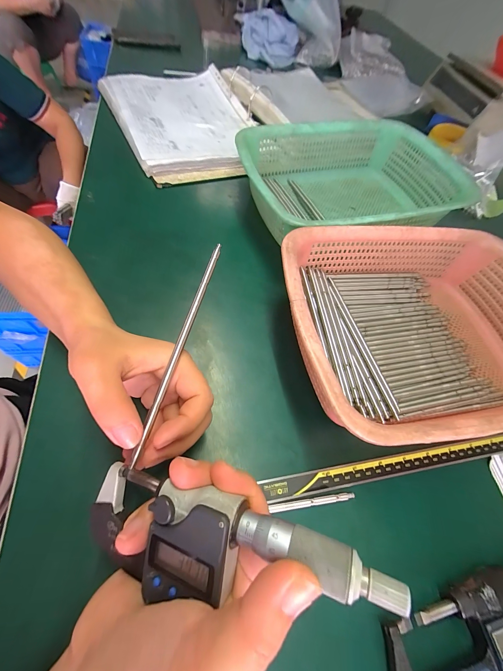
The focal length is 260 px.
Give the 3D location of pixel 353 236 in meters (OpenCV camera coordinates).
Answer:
(0.115, -0.111, 0.294)

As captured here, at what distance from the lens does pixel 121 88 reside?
469 millimetres

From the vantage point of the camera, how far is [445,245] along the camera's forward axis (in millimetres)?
322

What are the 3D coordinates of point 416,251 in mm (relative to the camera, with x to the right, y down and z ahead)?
(204, -104, 324)

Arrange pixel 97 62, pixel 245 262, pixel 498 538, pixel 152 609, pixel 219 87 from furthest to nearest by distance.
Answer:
pixel 97 62, pixel 219 87, pixel 245 262, pixel 498 538, pixel 152 609

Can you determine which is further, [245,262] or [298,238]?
[245,262]

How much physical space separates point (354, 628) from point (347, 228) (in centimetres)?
34.7

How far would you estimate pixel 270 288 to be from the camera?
1.067 feet

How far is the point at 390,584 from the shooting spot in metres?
0.099

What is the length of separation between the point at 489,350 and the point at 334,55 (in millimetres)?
927

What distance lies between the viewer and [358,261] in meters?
0.322

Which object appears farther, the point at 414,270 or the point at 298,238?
the point at 414,270

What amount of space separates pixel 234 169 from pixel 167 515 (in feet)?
1.561

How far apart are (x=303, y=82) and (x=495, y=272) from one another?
2.029ft

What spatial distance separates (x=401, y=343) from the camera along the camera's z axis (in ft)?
0.954

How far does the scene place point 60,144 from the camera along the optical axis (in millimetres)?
821

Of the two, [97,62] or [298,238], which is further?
[97,62]

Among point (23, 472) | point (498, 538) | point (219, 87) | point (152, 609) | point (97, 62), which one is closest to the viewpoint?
point (152, 609)

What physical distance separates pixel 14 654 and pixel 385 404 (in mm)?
293

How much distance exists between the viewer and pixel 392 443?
0.174 metres

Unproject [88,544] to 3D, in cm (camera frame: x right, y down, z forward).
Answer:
(-11.5, 14.8, 18.5)

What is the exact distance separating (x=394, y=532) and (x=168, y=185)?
489 mm

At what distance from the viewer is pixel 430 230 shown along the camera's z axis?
0.311 metres
